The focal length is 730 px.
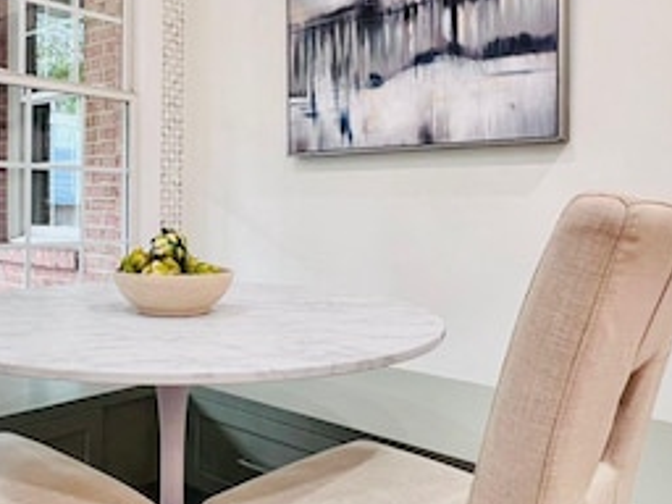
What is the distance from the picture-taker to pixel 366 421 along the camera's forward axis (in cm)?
196

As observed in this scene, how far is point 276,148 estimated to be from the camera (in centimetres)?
282

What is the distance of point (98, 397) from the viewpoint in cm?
201

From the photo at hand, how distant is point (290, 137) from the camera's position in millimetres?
2739

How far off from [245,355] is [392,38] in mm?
1589

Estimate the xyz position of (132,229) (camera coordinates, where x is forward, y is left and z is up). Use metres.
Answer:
(3.00, 0.88, 0.10)

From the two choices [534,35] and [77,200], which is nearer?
[534,35]

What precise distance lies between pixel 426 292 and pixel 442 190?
336 millimetres

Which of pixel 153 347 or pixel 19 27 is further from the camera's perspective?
pixel 19 27

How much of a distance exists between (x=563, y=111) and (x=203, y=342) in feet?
4.58

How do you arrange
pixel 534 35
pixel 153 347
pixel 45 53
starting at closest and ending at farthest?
pixel 153 347 < pixel 534 35 < pixel 45 53

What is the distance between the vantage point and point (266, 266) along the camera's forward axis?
287cm

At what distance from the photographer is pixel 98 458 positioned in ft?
6.73

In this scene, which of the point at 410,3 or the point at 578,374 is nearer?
the point at 578,374

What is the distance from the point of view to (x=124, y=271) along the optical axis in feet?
4.79

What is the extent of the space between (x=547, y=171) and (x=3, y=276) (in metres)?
1.92

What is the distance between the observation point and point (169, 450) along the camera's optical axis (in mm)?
1519

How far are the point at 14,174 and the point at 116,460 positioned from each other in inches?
46.5

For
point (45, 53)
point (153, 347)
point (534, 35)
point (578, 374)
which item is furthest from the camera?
point (45, 53)

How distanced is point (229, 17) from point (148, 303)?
1.84 meters

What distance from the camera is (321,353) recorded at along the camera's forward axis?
119 centimetres

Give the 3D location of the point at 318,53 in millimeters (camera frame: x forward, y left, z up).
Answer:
(2625, 80, 716)

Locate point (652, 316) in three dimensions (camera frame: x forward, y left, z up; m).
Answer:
(1.01, -0.37, -0.07)
